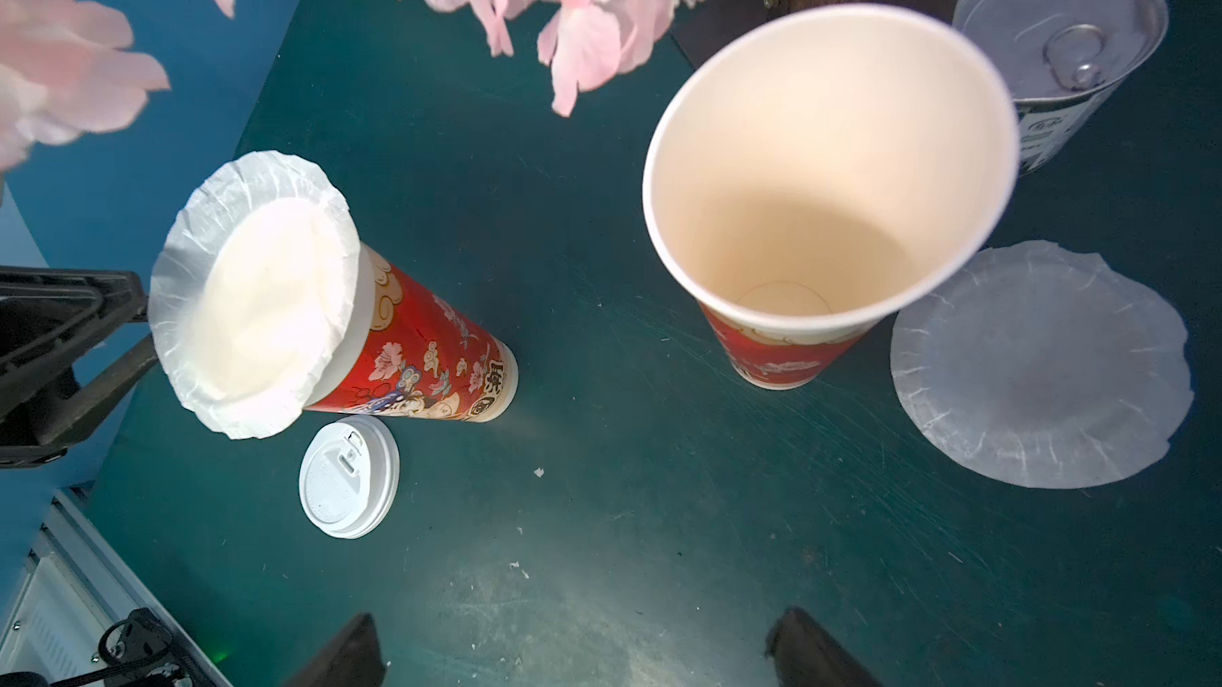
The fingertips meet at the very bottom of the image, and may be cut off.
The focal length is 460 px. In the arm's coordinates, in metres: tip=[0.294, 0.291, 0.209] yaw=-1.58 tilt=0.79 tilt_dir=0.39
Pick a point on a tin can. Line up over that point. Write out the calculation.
Tin can: pixel (1065, 48)
Where the gripper would land: (687, 570)
Offset right in the picture ≈ 0.184 m
Offset up in the picture ≈ 0.215 m
Picture right, in the arm's axes = (cos(yaw), sin(yaw)) = (cos(-1.58), sin(-1.58)) = (-0.009, -1.000)
Picture up, in the arm's axes = (-sin(yaw), cos(yaw)) = (1.000, -0.009)
Move = offset right × picture right + offset up × picture up = 0.184 × (-0.009, -1.000) + 0.215 × (1.000, -0.009) = (0.213, -0.186) m
Goal = tip + move = (0.294, 0.291) + (0.213, -0.186) = (0.507, 0.105) m
Length of the move = √(0.213² + (-0.186)²) = 0.283 m
Lined up to begin with (within 0.02 m)? 0.283 ≥ 0.02, so no
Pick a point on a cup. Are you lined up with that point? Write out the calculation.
Cup: pixel (891, 165)
Where the gripper would land: (687, 570)
Offset right in the picture ≈ 0.086 m
Offset up in the picture ≈ 0.124 m
Picture right, in the arm's axes = (cos(yaw), sin(yaw)) = (cos(-1.58), sin(-1.58)) = (-0.009, -1.000)
Picture up, in the arm's axes = (-sin(yaw), cos(yaw)) = (1.000, -0.009)
Move = offset right × picture right + offset up × picture up = 0.086 × (-0.009, -1.000) + 0.124 × (1.000, -0.009) = (0.123, -0.087) m
Goal = tip + move = (0.294, 0.291) + (0.123, -0.087) = (0.417, 0.204) m
Length of the move = √(0.123² + (-0.087)²) = 0.151 m
Lined up (within 0.02 m)? 0.151 ≥ 0.02, so no
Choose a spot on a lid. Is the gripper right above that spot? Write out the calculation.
Lid: pixel (350, 461)
Where the gripper would land: (687, 570)
Offset right in the picture ≈ -0.250 m
Offset up in the picture ≈ 0.066 m
Picture right, in the arm's axes = (cos(yaw), sin(yaw)) = (cos(-1.58), sin(-1.58)) = (-0.009, -1.000)
Picture up, in the arm's axes = (-sin(yaw), cos(yaw)) = (1.000, -0.009)
Move = offset right × picture right + offset up × picture up = -0.250 × (-0.009, -1.000) + 0.066 × (1.000, -0.009) = (0.068, 0.249) m
Goal = tip + move = (0.294, 0.291) + (0.068, 0.249) = (0.362, 0.540) m
Length of the move = √(0.068² + 0.249²) = 0.258 m
Lined up (within 0.02 m)? 0.258 ≥ 0.02, so no
